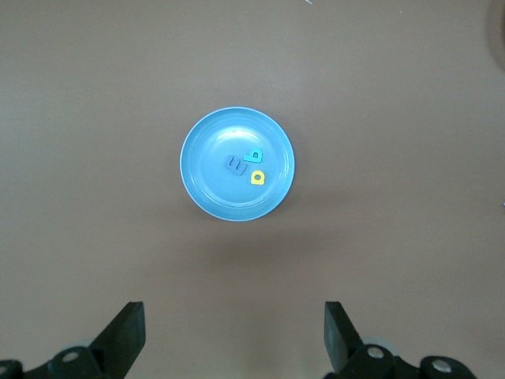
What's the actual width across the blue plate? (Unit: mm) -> about 197 mm
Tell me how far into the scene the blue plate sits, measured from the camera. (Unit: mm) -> about 549 mm
